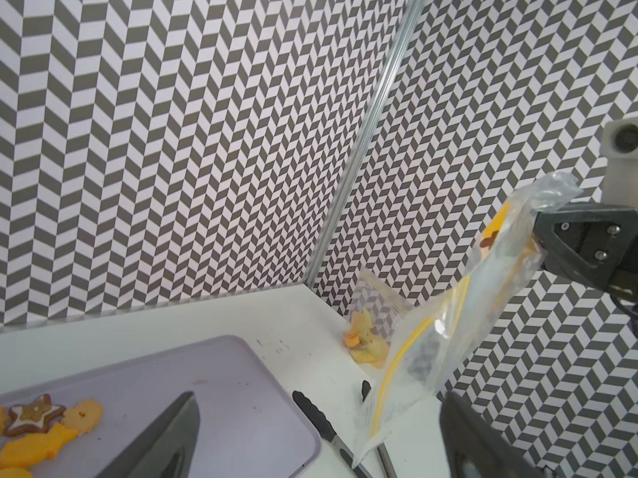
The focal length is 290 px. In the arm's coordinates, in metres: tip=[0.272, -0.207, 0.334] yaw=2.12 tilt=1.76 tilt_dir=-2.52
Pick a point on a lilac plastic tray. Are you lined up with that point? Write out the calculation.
Lilac plastic tray: pixel (256, 439)
Going straight down, the gripper lands: below the picture
Error right in the picture ≈ 0.043 m
Error up in the picture ≈ 0.260 m
Picture right, in the arm's axes = (cos(yaw), sin(yaw)) = (cos(2.12), sin(2.12)) = (-0.522, 0.853)
Picture up, in the arm's axes = (-sin(yaw), cos(yaw)) = (-0.853, -0.522)
Move = error right * picture right + error up * picture up = 0.043 * (-0.522, 0.853) + 0.260 * (-0.853, -0.522) = (-0.244, -0.099) m
New position = tip + move = (0.272, -0.207) + (-0.244, -0.099) = (0.028, -0.306) m
Length of the move = sqrt((-0.244)^2 + (-0.099)^2) = 0.263 m
Lined up (within 0.02 m)? 0.263 >= 0.02, so no
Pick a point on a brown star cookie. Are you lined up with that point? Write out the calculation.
Brown star cookie: pixel (33, 417)
Going straight down, the gripper lands: below the picture
Error right in the picture ≈ -0.222 m
Error up in the picture ≈ 0.193 m
Picture right, in the arm's axes = (cos(yaw), sin(yaw)) = (cos(2.12), sin(2.12)) = (-0.522, 0.853)
Picture up, in the arm's axes = (-sin(yaw), cos(yaw)) = (-0.853, -0.522)
Move = error right * picture right + error up * picture up = -0.222 * (-0.522, 0.853) + 0.193 * (-0.853, -0.522) = (-0.049, -0.290) m
New position = tip + move = (0.272, -0.207) + (-0.049, -0.290) = (0.223, -0.497) m
Length of the move = sqrt((-0.049)^2 + (-0.290)^2) = 0.294 m
Lined up (within 0.02 m)? 0.294 >= 0.02, so no
